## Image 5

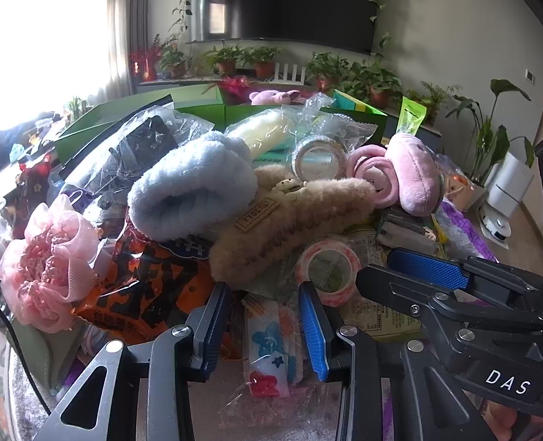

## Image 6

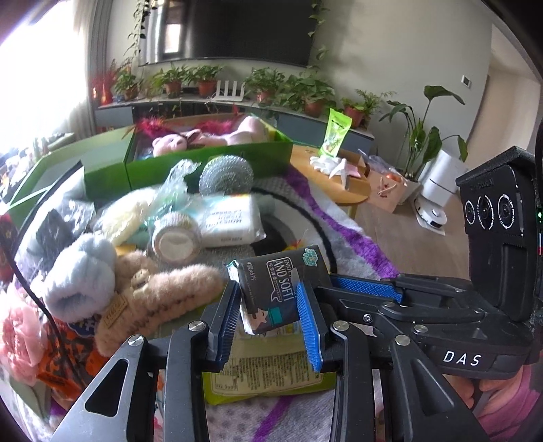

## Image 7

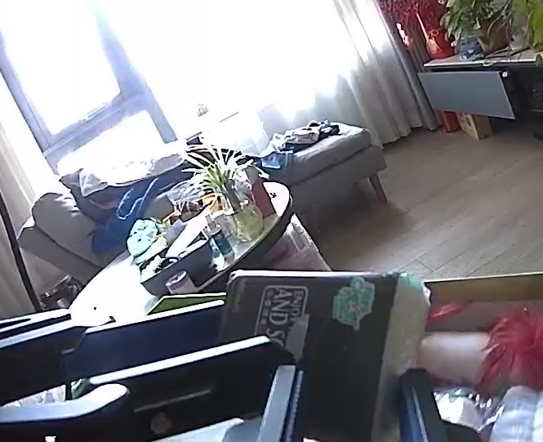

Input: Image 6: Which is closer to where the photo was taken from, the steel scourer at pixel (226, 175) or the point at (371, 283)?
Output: point at (371, 283)
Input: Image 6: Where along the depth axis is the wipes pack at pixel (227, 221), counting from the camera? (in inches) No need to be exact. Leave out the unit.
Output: 8
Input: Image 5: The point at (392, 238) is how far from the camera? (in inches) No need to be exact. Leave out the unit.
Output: 6
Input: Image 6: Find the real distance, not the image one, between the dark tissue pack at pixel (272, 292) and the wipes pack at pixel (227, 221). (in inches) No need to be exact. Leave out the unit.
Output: 4
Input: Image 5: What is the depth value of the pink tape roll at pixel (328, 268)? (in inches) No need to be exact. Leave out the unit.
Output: 5
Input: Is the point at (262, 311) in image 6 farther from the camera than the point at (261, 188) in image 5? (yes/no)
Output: no
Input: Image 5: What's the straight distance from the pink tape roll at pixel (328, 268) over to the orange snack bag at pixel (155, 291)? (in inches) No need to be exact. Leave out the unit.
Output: 4
